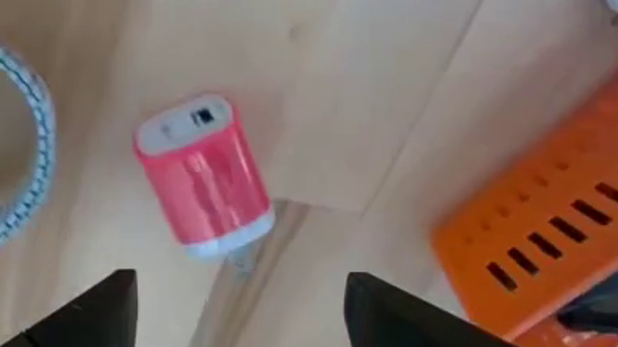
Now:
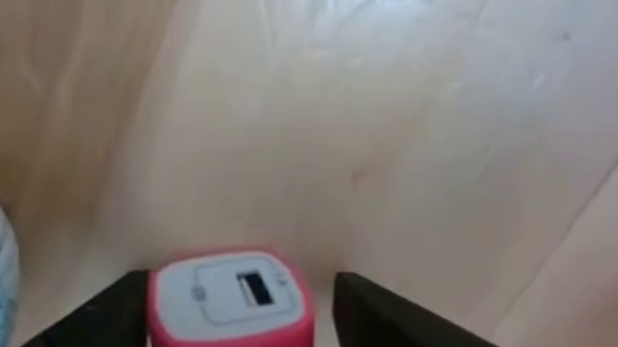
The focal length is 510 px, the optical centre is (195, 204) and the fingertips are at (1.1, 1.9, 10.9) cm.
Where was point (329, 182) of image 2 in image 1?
[273, 37]
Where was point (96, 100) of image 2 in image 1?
out of view
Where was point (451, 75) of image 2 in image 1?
out of view
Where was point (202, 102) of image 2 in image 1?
out of view
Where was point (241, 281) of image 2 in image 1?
[194, 115]
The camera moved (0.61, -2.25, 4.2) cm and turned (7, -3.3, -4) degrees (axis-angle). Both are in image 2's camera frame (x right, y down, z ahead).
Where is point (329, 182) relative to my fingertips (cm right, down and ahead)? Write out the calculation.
Match in image 1: (273, 37)
Lens distortion: small
With the camera's turn undone = (273, 37) rotated by (-7, 3.3, 4) degrees = (310, 109)
Parallax in y = 109 - 182 = -73 px
Pixels from centre = 109 - 204 = -95 px
Depth = (focal length * move down - pixels from centre * move ahead) / parallax = (510 * (-2.25) - (-95) * 4.2) / (-73) = (-1147.5 - (-399)) / (-73) = -748.5 / (-73) = 10.3 cm
Right of the camera = (x - centre x) * depth / focal length = (329 - 195) * 10.3 / 510 = 2.7 cm
Down from the camera = (y - centre y) * depth / focal length = (182 - 204) * 10.3 / 510 = -0.4 cm
Offset = (right, down, depth) - fingertips = (2.7, -0.4, 10.3) - (1.1, 1.9, 10.9) = (1.6, -2.3, -0.6) cm
If I closed now, would that point be between the fingertips? no
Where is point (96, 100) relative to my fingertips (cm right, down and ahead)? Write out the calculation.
Match in image 1: out of view, so can't triangulate
Depth ~ 9.2 cm
Right of the camera = (x - centre x) * depth / focal length = (96 - 195) * 9.2 / 510 = -1.8 cm
Down from the camera = (y - centre y) * depth / focal length = (100 - 204) * 9.2 / 510 = -1.9 cm
Offset = (right, down, depth) - fingertips = (-1.8, -1.9, 9.2) - (1.1, 1.9, 10.9) = (-2.9, -3.8, -1.7) cm
If I closed now, would that point be between the fingertips? no
